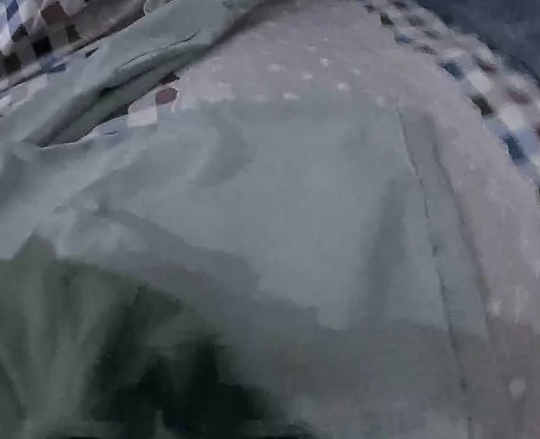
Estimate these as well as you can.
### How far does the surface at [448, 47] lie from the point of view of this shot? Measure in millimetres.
324 mm

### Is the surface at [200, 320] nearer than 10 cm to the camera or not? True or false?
false

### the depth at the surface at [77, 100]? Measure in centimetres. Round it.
27 cm

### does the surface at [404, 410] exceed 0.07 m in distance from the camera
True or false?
true

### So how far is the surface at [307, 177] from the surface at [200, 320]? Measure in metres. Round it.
0.10 m

